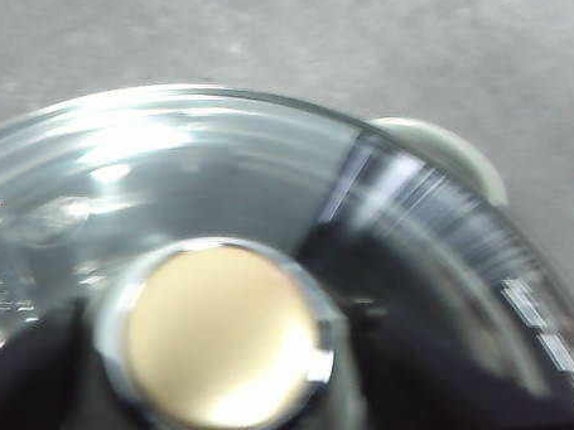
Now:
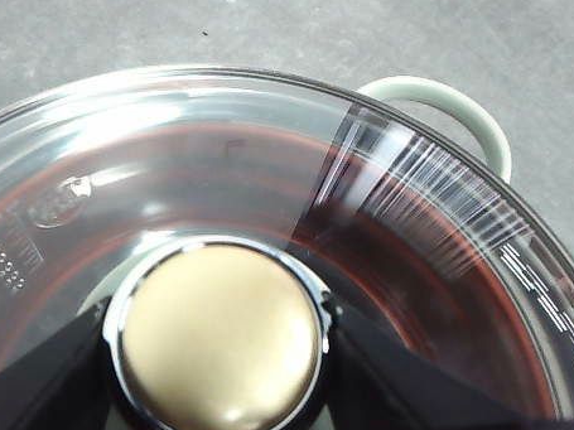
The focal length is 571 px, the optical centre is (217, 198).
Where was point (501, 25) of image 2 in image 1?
[492, 89]
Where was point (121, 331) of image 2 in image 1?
moved
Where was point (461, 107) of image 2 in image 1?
[456, 151]
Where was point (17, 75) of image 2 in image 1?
[21, 106]
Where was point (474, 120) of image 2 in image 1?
[470, 163]
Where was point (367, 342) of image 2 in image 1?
on the gripper
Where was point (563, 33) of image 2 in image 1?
[551, 99]
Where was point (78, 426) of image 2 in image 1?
on the gripper
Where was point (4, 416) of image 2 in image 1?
on the gripper
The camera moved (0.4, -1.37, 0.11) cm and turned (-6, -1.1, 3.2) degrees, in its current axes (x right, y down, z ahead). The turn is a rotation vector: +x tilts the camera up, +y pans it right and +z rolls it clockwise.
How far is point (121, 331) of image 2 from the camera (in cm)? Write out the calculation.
Same point in image 1: it moved, so can't triangulate
Depth by eye ≈ 11.1 cm
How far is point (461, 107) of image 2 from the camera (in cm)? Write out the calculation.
Same point in image 1: (456, 151)
Lens distortion: small
Without the rotation = (456, 151) rotated by (6, 1.1, -3.2) degrees = (468, 75)
Shift in y = 75 − 107 = -32 px
Pixels from centre = 75 − 198 = -123 px
Depth = (focal length × move down − pixels from centre × move ahead) ÷ shift = (571 × (-1.37) − (-123) × 0.11) ÷ (-32) = (-782.27 − (-13.53)) ÷ (-32) = -768.74 ÷ (-32) = 24.0 cm
